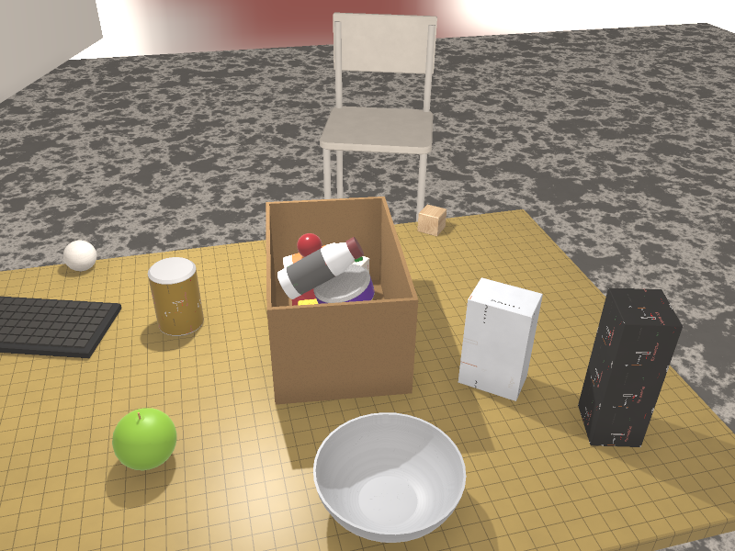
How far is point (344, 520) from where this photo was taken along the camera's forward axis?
73.9 centimetres

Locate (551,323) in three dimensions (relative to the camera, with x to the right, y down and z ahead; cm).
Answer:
(31.0, 8.1, 113.6)

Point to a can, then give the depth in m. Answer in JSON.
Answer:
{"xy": [346, 286], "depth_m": 0.963}

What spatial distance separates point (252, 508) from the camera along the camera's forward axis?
825 millimetres

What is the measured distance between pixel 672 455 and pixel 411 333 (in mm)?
383

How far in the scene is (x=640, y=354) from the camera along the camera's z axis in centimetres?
82.2

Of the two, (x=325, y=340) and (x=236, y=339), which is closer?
(x=325, y=340)

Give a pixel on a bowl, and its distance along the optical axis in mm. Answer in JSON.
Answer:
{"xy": [389, 477], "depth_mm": 862}

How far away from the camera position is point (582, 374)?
103.3cm

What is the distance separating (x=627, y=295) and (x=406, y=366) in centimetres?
31.3

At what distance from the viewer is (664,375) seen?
33.03 inches

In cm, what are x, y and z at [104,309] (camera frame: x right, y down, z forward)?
(-43.9, 5.6, 112.6)

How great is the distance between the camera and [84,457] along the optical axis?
886mm

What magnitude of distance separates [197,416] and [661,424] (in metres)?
0.652

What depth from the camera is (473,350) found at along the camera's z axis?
3.177ft

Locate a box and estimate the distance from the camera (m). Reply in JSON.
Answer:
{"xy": [627, 365], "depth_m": 0.833}

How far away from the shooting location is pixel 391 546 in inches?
30.84

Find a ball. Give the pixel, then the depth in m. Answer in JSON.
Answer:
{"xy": [309, 244], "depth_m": 1.053}

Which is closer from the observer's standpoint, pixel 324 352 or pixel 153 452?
pixel 153 452

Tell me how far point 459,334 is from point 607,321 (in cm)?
29.6

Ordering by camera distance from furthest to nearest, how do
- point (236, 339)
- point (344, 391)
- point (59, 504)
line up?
1. point (236, 339)
2. point (344, 391)
3. point (59, 504)
